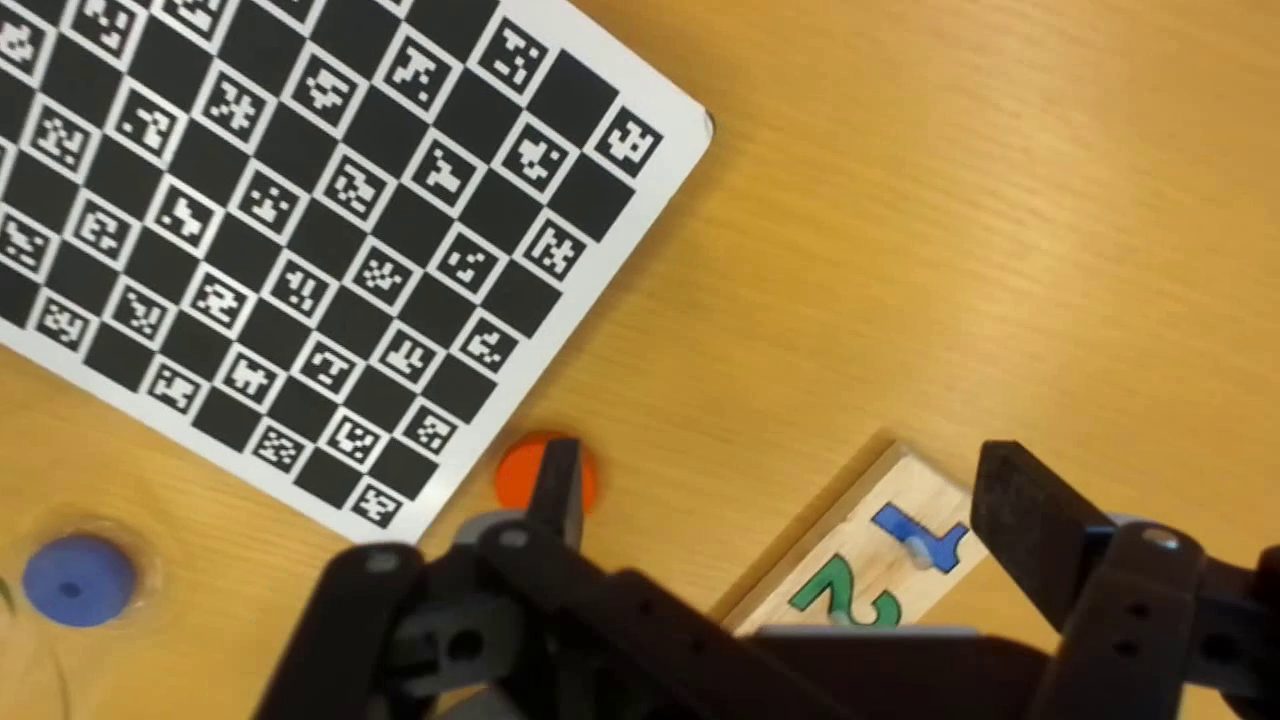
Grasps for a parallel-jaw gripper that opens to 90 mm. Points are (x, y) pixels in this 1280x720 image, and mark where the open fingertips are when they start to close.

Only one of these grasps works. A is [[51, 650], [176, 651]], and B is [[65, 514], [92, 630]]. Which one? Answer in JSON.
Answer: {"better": "B", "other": "misses"}

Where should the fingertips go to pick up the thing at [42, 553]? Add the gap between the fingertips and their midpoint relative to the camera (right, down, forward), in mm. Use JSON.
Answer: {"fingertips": [[23, 523], [149, 622]], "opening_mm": 59, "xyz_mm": [-218, 82, 288]}

